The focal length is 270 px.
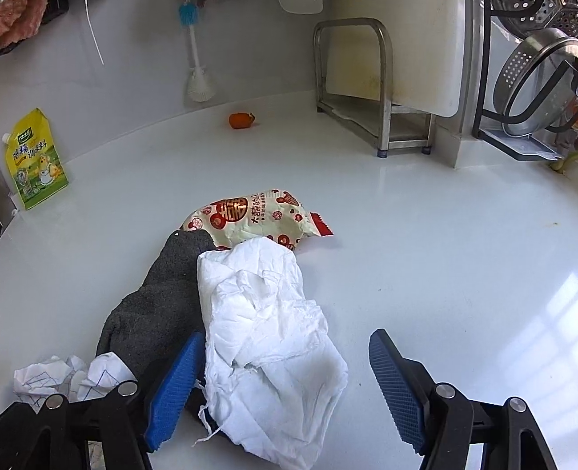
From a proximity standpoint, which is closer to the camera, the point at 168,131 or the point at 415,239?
the point at 415,239

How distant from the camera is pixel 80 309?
17.0 cm

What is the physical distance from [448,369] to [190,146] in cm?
42.5

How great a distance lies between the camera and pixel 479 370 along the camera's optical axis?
0.375 feet

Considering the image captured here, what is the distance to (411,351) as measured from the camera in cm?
13.1

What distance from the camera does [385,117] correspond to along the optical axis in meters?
0.27

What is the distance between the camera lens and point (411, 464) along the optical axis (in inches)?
3.33

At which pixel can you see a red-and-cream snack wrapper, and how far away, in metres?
[253,220], 0.183 metres

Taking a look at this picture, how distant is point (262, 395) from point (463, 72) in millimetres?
354

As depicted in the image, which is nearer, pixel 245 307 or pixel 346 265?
pixel 245 307

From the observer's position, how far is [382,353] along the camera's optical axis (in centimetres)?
9.6

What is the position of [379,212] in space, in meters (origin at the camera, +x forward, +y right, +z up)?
(0.226, 0.077, 0.020)

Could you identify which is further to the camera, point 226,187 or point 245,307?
point 226,187

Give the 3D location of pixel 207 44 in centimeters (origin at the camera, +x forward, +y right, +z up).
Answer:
(35.2, -12.8, 31.6)

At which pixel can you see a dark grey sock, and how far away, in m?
[155, 296], 0.121 m

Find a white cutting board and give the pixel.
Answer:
(399,34)

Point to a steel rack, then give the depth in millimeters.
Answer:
(385, 107), 261 millimeters

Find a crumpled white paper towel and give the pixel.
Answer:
(270,340)

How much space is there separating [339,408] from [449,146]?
311 mm

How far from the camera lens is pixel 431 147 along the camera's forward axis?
30.9cm

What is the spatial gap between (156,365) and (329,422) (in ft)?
0.28

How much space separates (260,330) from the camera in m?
0.11
